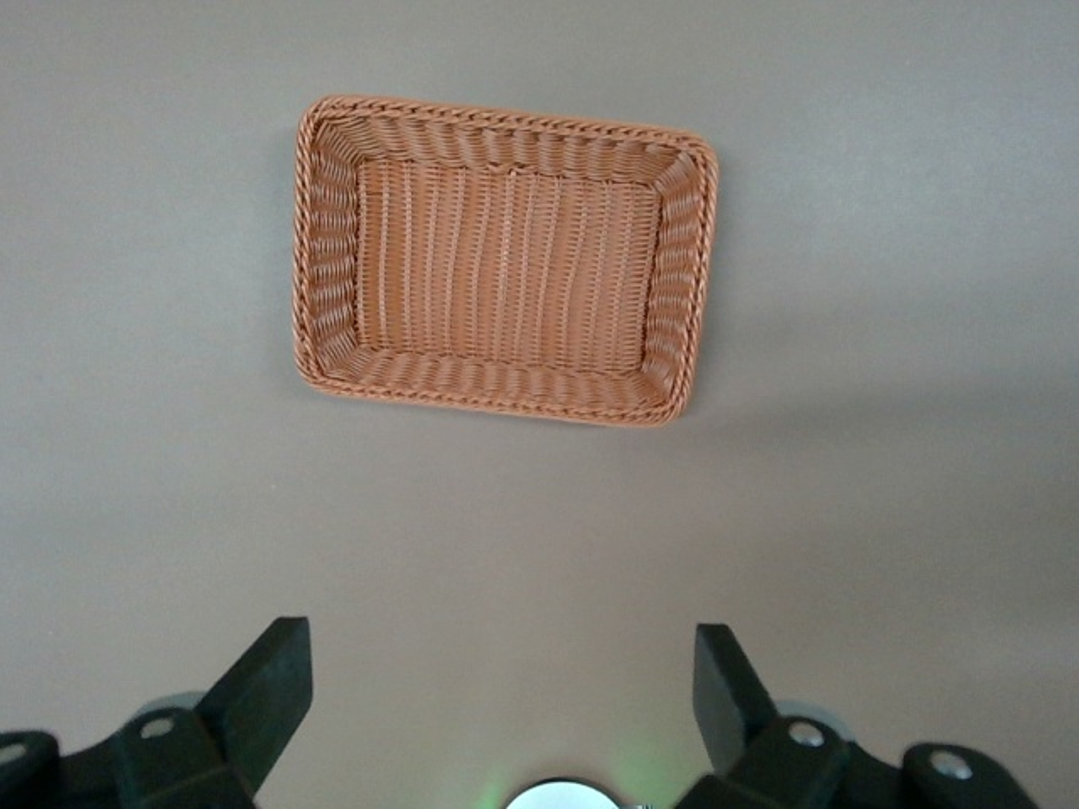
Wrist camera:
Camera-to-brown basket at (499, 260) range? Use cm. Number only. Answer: 60.0
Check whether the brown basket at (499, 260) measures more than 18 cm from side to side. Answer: yes
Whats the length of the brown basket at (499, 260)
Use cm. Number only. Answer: 34.4
